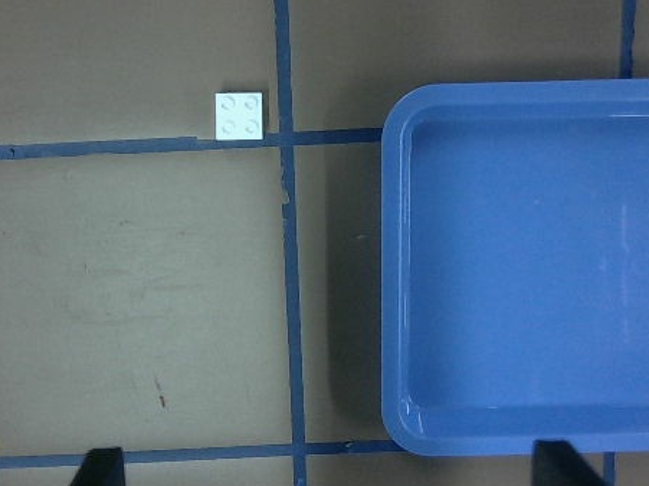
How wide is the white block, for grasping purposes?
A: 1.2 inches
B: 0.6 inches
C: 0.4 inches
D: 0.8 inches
A: 1.2 inches

